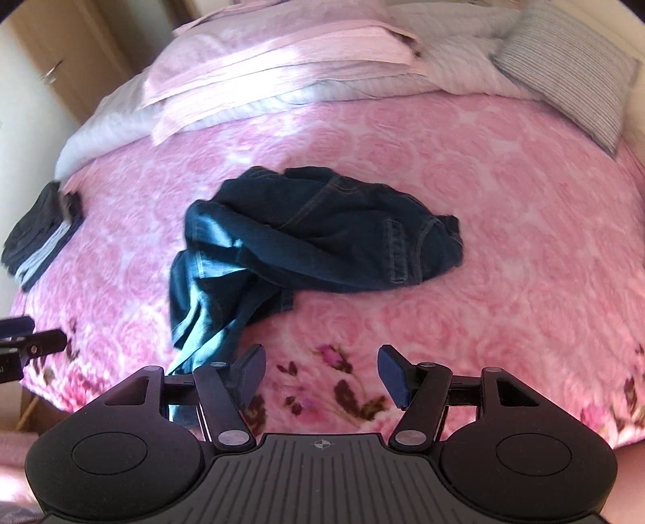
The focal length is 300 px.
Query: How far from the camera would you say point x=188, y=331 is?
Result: 43.6 centimetres.
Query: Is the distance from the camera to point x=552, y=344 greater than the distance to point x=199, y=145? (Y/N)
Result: N.
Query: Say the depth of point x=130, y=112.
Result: 70.4 centimetres.
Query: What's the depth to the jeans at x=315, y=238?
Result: 41.8 centimetres.
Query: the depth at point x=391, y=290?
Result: 45.3 centimetres.
